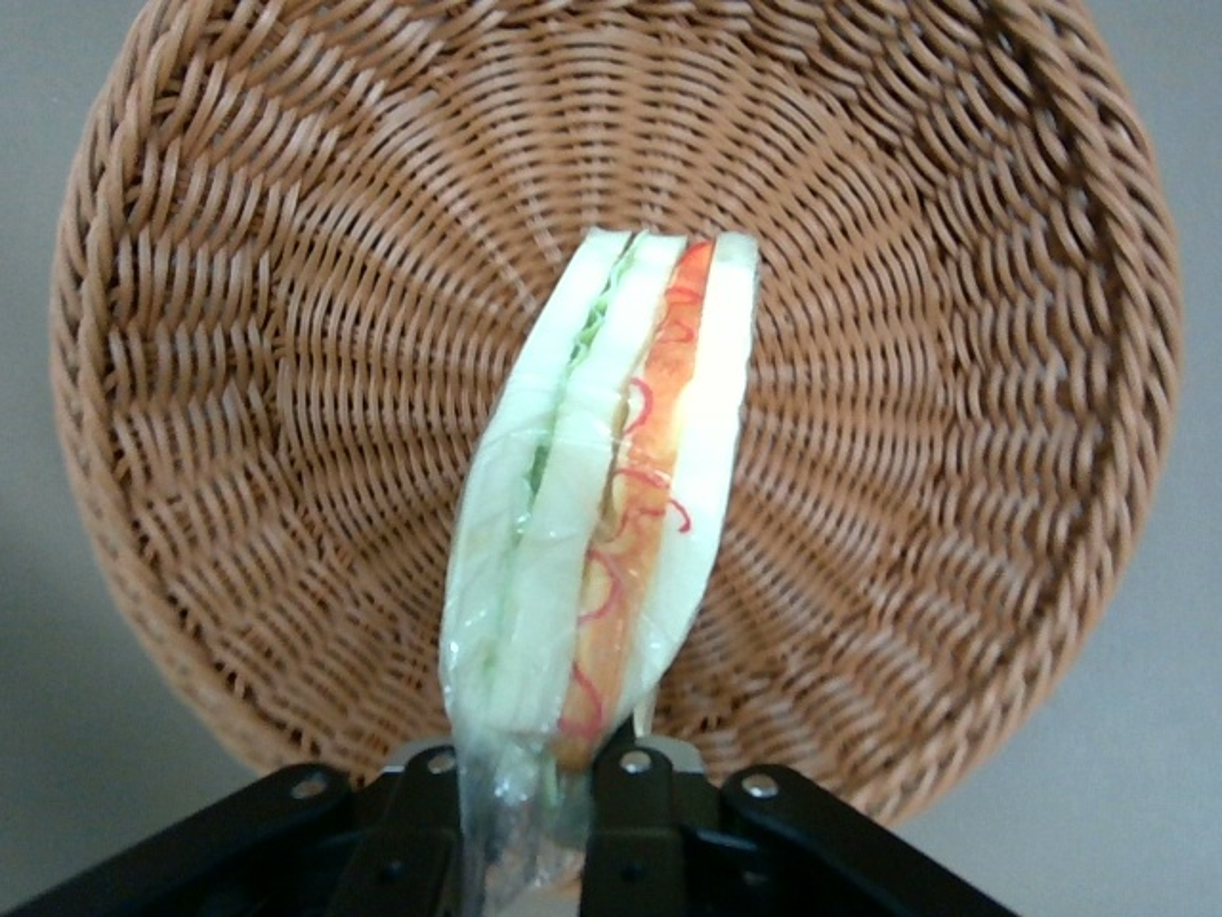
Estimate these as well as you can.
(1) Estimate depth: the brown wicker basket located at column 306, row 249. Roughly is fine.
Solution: 227 mm.
